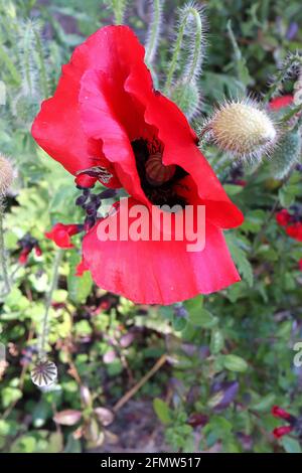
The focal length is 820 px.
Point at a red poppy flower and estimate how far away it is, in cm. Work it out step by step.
Pixel: (119, 153)
Edge pixels: (83, 44), (191, 296)
Span in the image = sqrt((191 - 83)^2 + (296 - 44)^2) = 274 px
True span ≈ 9.0 cm
Distance = focal length * true span / span in the image = 820 * 9.0 / 274 = 26.9 cm
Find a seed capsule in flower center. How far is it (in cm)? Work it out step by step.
Pixel: (158, 170)
Edge pixels: (150, 156), (165, 181)
Span in the image = sqrt((165 - 150)^2 + (181 - 156)^2) = 29 px
True span ≈ 1.1 cm
Distance = focal length * true span / span in the image = 820 * 1.1 / 29 = 31.1 cm
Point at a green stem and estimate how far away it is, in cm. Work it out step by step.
Pixel: (48, 306)
Edge pixels: (39, 358), (59, 250)
Span in the image = sqrt((59 - 39)^2 + (358 - 250)^2) = 110 px
True span ≈ 5.3 cm
Distance = focal length * true span / span in the image = 820 * 5.3 / 110 = 39.5 cm
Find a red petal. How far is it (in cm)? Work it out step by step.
Pixel: (183, 149)
Edge pixels: (133, 70), (234, 225)
Span in the image = sqrt((234 - 133)^2 + (225 - 70)^2) = 185 px
True span ≈ 5.9 cm
Distance = focal length * true span / span in the image = 820 * 5.9 / 185 = 26.2 cm
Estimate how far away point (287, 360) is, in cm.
43.1
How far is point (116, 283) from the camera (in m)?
0.262
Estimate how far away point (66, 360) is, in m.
0.459
